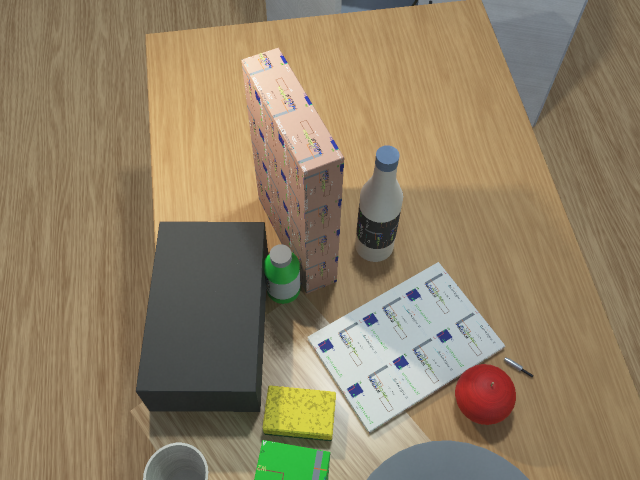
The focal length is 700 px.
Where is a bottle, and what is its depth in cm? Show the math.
Position in the image: (282, 274)
Opposite edges: (265, 274), (299, 274)
Apparent size = 299 - 265 = 34 px
Actual size: about 4.7 cm
Distance from the camera = focal length * actual size / apparent size = 700 * 4.7 / 34 = 96.8 cm
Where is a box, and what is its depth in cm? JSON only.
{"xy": [295, 167], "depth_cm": 80.7}
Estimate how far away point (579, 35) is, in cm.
217.3
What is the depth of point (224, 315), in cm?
93.3
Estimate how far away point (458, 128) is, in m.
1.208
